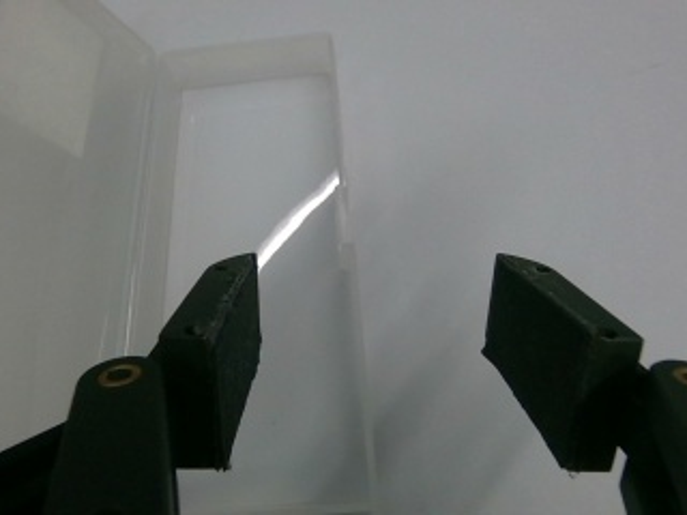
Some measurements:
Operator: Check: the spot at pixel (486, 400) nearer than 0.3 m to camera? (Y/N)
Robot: Y
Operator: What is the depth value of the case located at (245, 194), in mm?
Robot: 185 mm, roughly.
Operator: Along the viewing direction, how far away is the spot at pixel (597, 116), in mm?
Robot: 187 mm.
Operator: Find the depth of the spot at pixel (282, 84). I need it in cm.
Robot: Estimated at 20.6 cm.
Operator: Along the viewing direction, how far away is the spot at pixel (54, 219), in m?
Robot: The camera is 0.188 m from the spot at pixel (54, 219).
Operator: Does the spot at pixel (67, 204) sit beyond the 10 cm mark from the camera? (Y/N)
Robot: Y
